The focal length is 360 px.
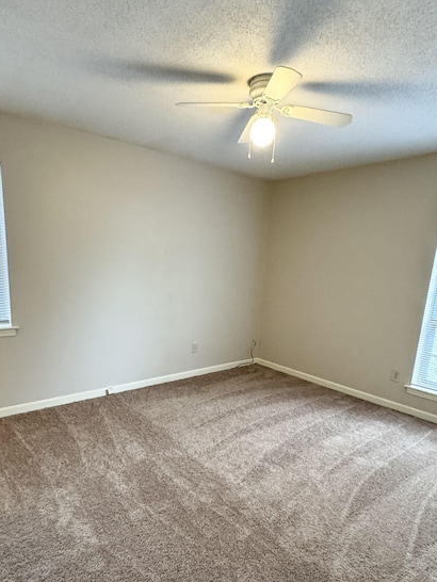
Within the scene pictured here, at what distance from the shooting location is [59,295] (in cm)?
321

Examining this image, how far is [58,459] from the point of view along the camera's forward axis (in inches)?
91.6

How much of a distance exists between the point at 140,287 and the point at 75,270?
70 cm

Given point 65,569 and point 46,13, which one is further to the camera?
point 46,13

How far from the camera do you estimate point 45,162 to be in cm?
309

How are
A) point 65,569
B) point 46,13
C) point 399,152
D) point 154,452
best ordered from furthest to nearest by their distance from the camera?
point 399,152, point 154,452, point 46,13, point 65,569

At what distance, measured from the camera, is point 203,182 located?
4226mm

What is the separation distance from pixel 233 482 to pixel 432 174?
127 inches

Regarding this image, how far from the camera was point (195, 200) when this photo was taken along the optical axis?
417cm

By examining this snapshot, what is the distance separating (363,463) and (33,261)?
312cm

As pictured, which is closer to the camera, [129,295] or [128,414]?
[128,414]

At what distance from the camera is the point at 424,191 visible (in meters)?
3.64

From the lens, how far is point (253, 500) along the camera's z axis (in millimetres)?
2071

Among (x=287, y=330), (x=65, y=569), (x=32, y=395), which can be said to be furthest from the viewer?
(x=287, y=330)

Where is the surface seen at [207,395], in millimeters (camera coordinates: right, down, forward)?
(-131, 1140, 3704)

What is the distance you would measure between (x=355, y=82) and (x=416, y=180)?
1.72m

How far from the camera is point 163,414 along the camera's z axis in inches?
125

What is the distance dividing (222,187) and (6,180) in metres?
2.31

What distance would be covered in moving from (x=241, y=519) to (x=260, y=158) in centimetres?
334

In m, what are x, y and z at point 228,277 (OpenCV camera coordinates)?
(0.11, -0.13, 4.63)

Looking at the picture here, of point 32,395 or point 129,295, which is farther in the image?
point 129,295

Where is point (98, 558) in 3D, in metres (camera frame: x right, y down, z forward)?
(-0.58, 1.30, 1.54)

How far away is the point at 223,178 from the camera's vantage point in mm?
4427
